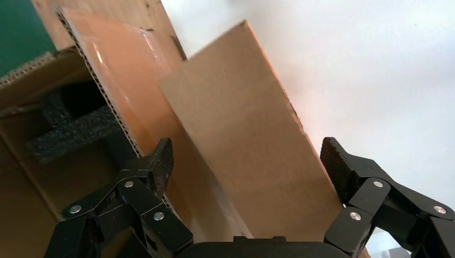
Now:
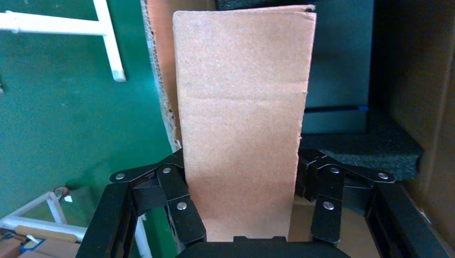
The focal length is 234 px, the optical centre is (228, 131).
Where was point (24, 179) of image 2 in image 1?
out of view
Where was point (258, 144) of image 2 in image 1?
moved
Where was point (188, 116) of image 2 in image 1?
moved
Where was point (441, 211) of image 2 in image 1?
out of view
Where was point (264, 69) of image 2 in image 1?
moved
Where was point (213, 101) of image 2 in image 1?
moved
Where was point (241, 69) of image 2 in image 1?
moved
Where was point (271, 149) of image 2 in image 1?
moved
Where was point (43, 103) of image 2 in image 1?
out of view
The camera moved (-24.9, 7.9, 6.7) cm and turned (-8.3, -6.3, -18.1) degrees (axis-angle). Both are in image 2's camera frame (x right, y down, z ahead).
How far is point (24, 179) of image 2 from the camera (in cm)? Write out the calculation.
In image 1: out of view, so can't triangulate
Depth ≈ 210.4 cm
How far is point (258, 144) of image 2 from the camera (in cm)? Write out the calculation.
In image 1: it moved, so can't triangulate
Depth ≈ 11.1 cm
